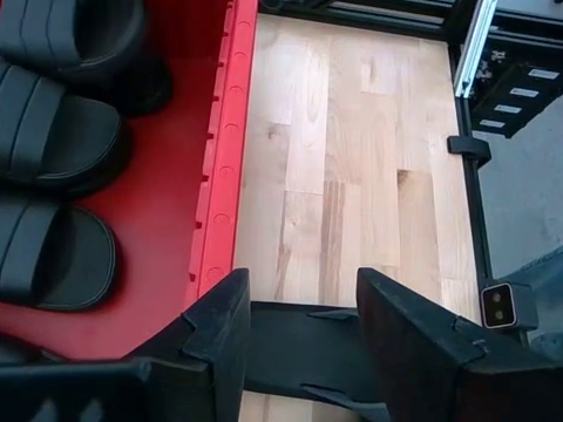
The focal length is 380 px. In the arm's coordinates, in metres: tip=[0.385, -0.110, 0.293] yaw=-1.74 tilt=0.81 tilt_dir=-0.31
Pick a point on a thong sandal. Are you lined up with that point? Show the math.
Thong sandal: at (302, 353)
Spot straight below the gripper: (239, 364)
Offset right in the picture ≈ 0.060 m
Offset up in the picture ≈ 0.009 m
Picture right, in the arm's axes = (cos(yaw), sin(yaw)) = (cos(-1.74), sin(-1.74)) = (-0.168, -0.986)
Picture up, in the arm's axes = (-sin(yaw), cos(yaw)) = (0.986, -0.168)
Move = offset right × picture right + offset up × picture up = 0.060 × (-0.168, -0.986) + 0.009 × (0.986, -0.168) = (-0.001, -0.061) m
Goal = tip + move = (0.385, -0.110) + (-0.001, -0.061) = (0.384, -0.171) m
Length of the move = √((-0.001)² + (-0.061)²) = 0.061 m
Lined up (within 0.02 m)? 0.061 ≥ 0.02, so no
